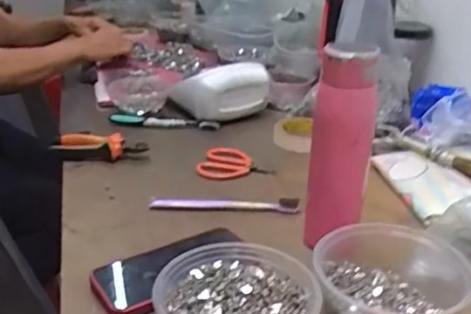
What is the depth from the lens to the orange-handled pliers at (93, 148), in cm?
82.1
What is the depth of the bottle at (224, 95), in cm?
95.0
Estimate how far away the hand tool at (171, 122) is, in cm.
94.4
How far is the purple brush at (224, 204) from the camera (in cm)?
69.3
